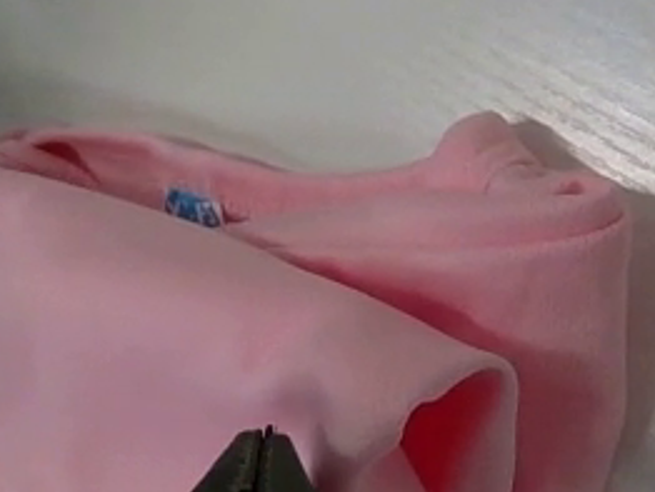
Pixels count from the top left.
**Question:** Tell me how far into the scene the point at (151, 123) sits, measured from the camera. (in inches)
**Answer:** Roughly 9.6 inches.

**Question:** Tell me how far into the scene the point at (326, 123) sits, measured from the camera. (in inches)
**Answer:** Roughly 8.0 inches.

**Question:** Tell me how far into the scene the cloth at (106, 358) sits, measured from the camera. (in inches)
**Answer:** Roughly 7.8 inches.

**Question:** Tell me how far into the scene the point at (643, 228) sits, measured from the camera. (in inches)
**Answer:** Roughly 6.1 inches.

